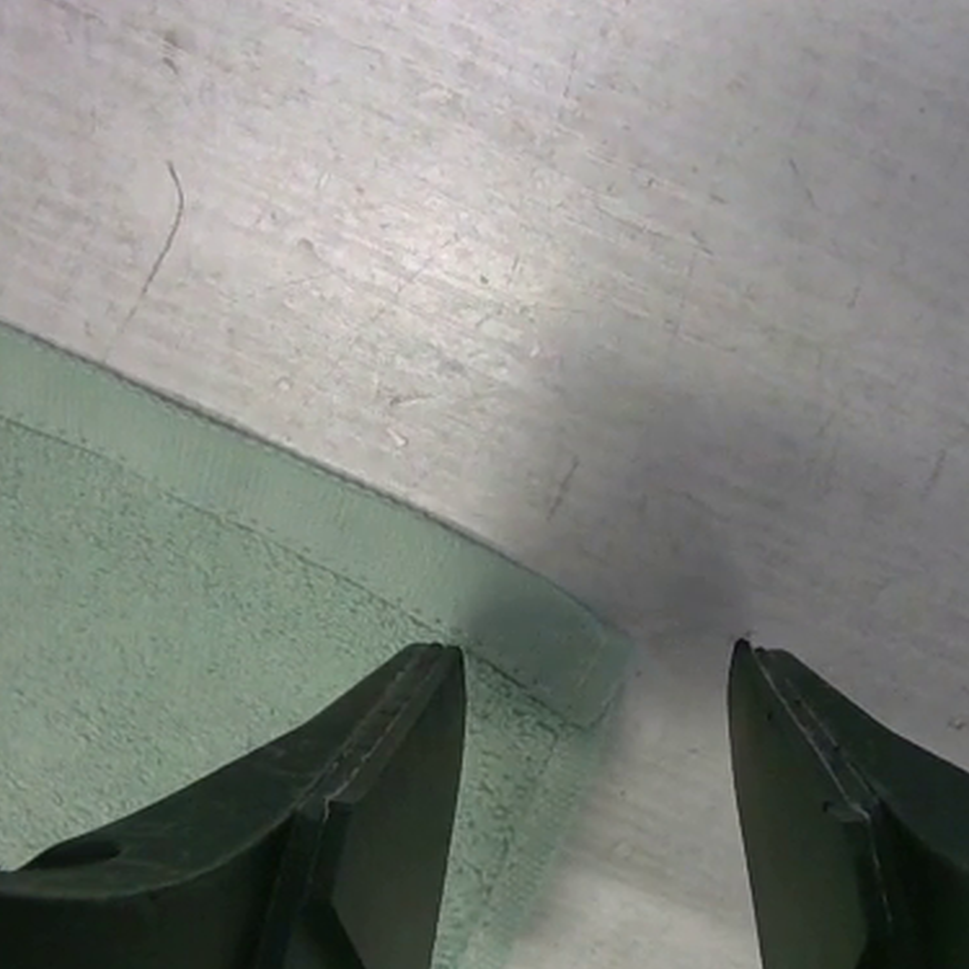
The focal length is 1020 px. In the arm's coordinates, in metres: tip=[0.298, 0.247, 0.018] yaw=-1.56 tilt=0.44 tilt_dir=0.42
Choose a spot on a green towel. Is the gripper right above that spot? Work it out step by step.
Green towel: at (60, 593)
Where the gripper would land: (593, 607)
Offset right in the image ≈ -0.097 m
Offset up in the image ≈ -0.009 m
Image right, in the arm's axes = (cos(yaw), sin(yaw)) = (cos(-1.56), sin(-1.56)) = (0.011, -1.000)
Image up, in the arm's axes = (-sin(yaw), cos(yaw)) = (1.000, 0.011)
Move = offset right × image right + offset up × image up = -0.097 × (0.011, -1.000) + (-0.009) × (1.000, 0.011) = (-0.010, 0.097) m
Target = tip + move = (0.298, 0.247) + (-0.010, 0.097) = (0.288, 0.344) m
Length of the move = √((-0.010)² + 0.097²) = 0.098 m
Lined up (within 0.02 m)? 0.098 ≥ 0.02, so no
